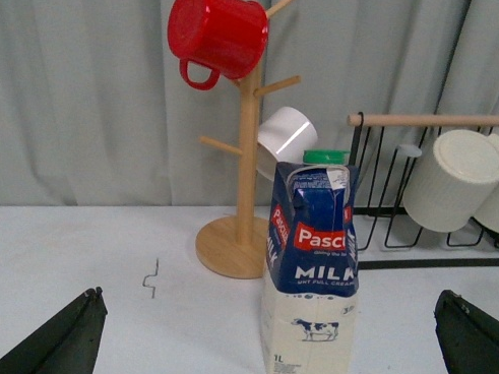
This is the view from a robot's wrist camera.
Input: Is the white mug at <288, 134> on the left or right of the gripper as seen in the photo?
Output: right
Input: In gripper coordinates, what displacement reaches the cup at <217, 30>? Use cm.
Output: left by 1.5 / up by 2.8 / forward by 29.0
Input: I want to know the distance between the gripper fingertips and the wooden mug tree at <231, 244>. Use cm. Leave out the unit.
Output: 42.1
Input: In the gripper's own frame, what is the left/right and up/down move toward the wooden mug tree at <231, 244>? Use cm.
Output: left by 0.1 / down by 23.3
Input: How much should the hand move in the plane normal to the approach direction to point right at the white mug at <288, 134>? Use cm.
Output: right by 6.3 / down by 9.0
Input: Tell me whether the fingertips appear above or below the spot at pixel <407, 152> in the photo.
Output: below
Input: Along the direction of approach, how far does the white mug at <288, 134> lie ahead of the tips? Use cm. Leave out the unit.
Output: 36.4
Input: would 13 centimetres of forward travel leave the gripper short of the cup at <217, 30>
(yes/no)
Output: yes
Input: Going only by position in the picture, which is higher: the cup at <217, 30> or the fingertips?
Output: the cup at <217, 30>
